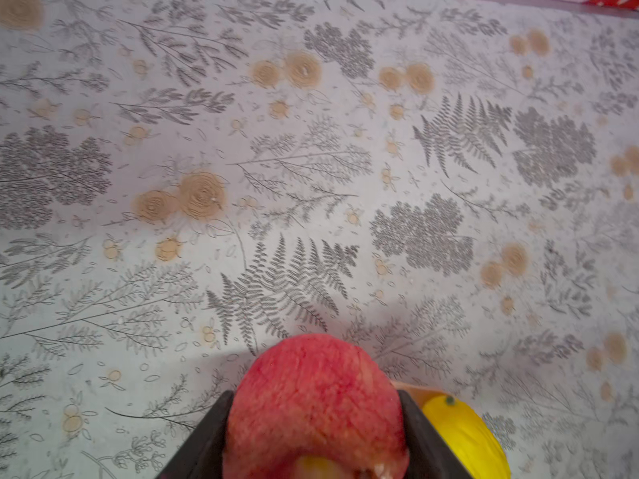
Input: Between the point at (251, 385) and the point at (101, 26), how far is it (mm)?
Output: 353 millimetres
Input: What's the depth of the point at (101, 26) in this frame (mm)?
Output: 263 millimetres
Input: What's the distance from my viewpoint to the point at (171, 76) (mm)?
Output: 271 millimetres
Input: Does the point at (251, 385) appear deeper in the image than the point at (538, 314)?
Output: nope
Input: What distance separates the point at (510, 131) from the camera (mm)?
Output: 361 millimetres
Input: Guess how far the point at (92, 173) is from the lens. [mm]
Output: 241 millimetres
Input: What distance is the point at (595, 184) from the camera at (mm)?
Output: 382 millimetres
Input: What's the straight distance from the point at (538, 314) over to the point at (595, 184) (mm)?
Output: 206 millimetres
